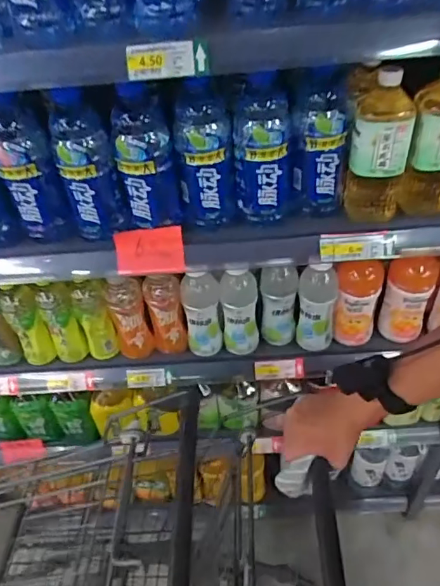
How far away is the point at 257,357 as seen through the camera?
3.217 feet

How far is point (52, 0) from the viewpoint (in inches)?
21.32

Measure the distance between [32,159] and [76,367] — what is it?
1.458 ft

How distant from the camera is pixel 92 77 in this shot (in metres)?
0.570

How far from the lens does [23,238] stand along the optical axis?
763mm

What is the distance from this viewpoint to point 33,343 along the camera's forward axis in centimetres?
94.4

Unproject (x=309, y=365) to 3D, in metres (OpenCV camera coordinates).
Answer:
(0.176, 0.143, 0.953)

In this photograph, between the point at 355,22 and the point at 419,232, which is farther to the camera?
the point at 419,232

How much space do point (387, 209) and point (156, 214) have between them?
1.186 ft

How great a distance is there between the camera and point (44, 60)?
0.559 metres

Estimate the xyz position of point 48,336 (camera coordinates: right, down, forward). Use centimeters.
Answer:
(-33.7, 8.6, 94.1)

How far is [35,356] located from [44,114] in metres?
0.499

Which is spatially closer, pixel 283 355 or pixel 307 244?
pixel 307 244

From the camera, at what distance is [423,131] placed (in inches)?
25.54

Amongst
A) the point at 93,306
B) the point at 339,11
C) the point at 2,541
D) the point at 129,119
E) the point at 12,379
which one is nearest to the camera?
the point at 339,11

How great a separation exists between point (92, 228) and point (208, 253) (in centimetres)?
18.5

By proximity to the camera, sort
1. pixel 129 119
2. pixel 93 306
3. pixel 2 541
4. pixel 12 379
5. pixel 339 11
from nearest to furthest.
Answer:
pixel 339 11, pixel 129 119, pixel 2 541, pixel 93 306, pixel 12 379

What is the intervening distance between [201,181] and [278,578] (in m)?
1.082

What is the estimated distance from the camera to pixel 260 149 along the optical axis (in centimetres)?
66.5

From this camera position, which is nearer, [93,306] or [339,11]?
[339,11]

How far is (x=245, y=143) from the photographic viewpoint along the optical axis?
66.8 cm

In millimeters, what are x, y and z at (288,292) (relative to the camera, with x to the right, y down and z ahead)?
(124, -1, 876)

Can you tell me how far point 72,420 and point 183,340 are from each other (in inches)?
14.55
